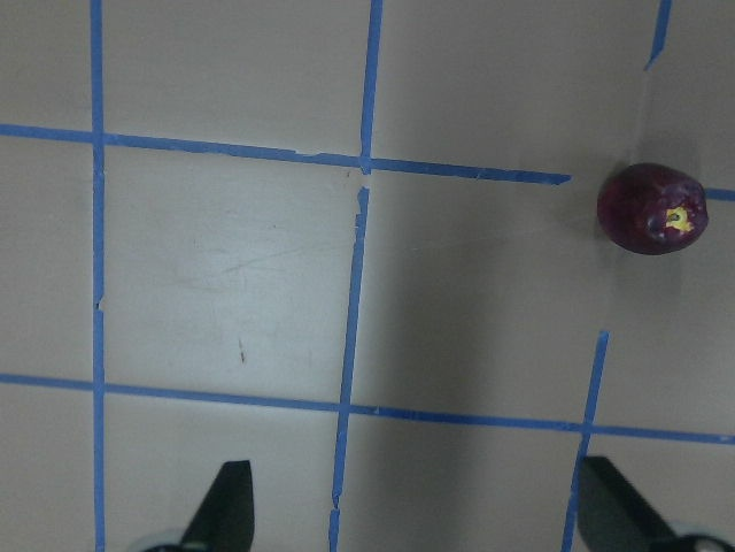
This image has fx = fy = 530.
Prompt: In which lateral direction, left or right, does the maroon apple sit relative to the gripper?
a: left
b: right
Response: b

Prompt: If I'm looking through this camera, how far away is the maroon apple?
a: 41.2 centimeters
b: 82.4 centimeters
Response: a

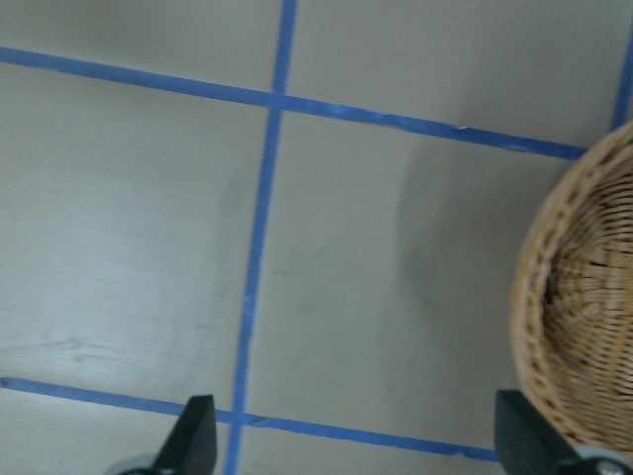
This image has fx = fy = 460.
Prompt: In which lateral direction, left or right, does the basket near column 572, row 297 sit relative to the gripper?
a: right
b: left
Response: a

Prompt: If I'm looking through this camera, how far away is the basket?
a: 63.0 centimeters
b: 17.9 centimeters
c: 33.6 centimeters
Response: c

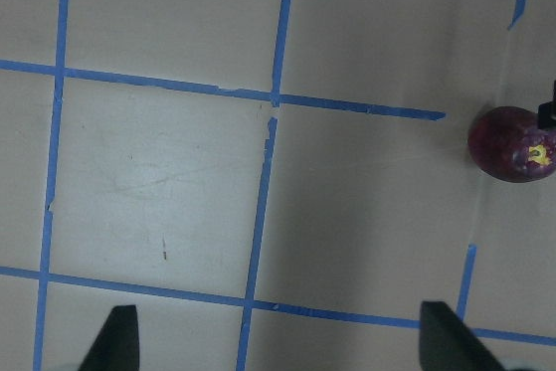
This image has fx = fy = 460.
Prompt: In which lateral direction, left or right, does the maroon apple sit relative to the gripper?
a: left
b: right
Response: b

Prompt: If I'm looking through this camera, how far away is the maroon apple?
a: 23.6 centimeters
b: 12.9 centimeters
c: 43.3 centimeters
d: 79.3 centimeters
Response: c

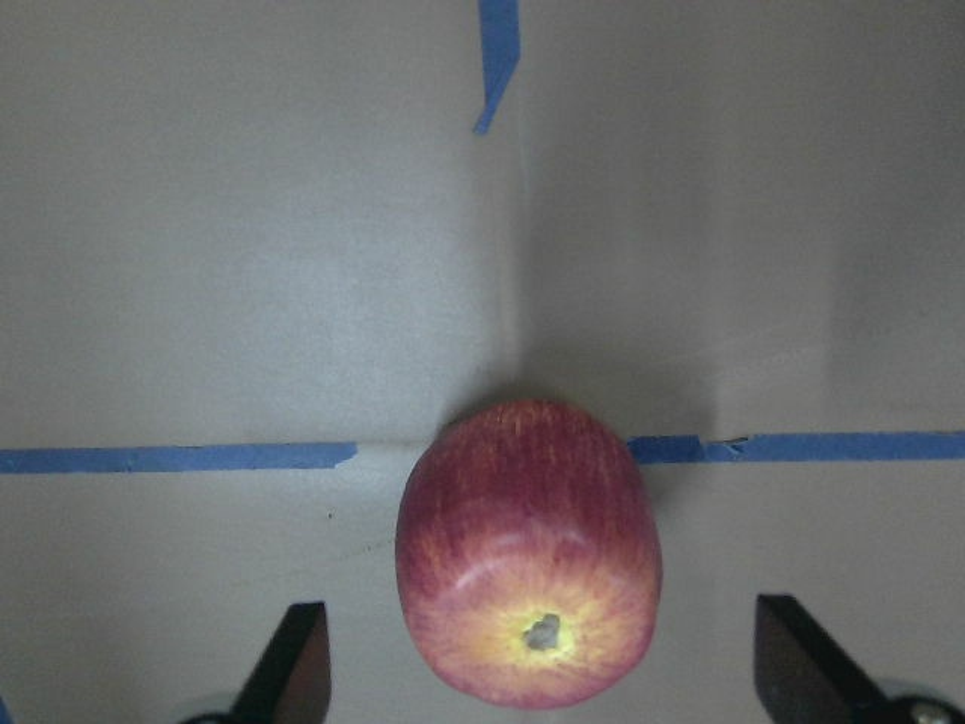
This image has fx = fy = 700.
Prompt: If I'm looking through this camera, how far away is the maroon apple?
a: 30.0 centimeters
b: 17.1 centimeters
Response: b

